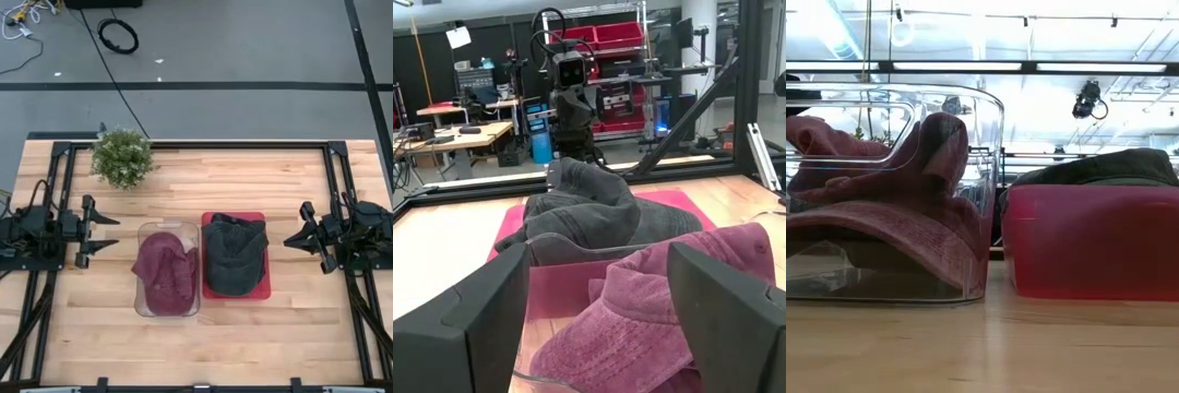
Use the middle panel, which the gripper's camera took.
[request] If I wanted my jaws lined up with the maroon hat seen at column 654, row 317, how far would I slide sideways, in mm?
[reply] 42 mm right, approximately.
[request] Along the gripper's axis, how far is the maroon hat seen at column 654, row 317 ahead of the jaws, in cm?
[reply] It's 8.2 cm.
